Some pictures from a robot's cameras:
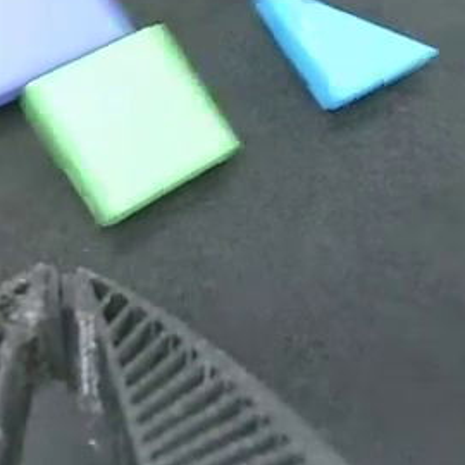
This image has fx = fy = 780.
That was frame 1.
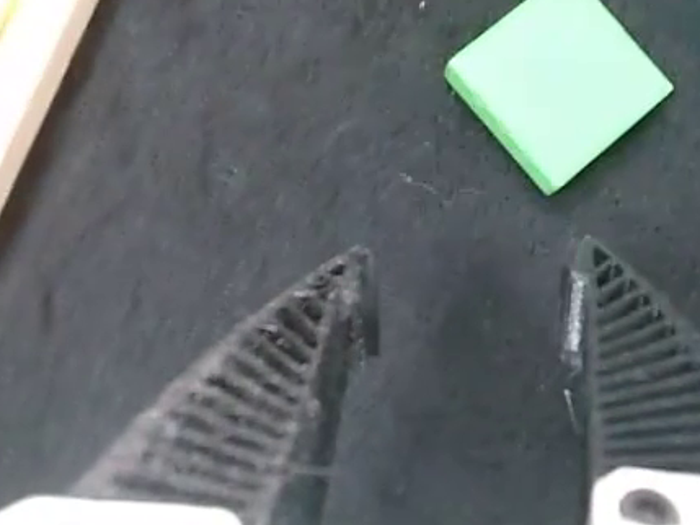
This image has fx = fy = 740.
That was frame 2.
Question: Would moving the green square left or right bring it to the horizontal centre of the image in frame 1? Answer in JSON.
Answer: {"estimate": "right"}

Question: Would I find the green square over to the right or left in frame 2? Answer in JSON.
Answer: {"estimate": "right"}

